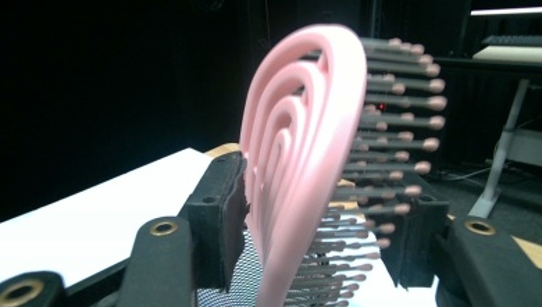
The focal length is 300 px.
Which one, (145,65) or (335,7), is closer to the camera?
(145,65)

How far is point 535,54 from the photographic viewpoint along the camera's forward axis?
91.2cm

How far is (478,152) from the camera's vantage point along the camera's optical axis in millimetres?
1697

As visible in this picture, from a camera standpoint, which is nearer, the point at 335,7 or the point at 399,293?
the point at 399,293

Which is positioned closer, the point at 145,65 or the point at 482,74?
the point at 482,74

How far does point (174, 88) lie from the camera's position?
4.049 ft

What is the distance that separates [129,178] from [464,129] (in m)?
1.801

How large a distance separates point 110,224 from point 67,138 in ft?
2.666

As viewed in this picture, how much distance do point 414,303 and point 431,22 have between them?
152.6 centimetres

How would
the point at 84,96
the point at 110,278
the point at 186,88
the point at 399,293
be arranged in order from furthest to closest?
the point at 186,88
the point at 84,96
the point at 399,293
the point at 110,278

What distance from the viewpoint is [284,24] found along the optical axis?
1.332 m

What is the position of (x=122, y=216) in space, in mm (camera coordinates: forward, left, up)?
(391, 190, -80)

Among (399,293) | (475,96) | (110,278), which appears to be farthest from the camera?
(475,96)

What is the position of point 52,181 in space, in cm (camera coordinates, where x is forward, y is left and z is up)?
(102.5, 73.3, -9.3)

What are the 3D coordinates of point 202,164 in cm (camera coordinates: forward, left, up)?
(51.4, 11.6, -1.9)

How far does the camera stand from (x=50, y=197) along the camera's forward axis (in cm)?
103.5

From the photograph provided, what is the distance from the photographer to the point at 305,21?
133.9 centimetres

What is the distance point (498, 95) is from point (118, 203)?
182.4 cm

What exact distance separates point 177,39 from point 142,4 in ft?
0.545

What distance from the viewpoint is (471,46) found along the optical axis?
4.460ft

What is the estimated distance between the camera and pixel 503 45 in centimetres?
108.4

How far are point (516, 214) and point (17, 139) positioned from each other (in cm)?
198.2

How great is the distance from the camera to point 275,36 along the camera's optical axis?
1.361 m
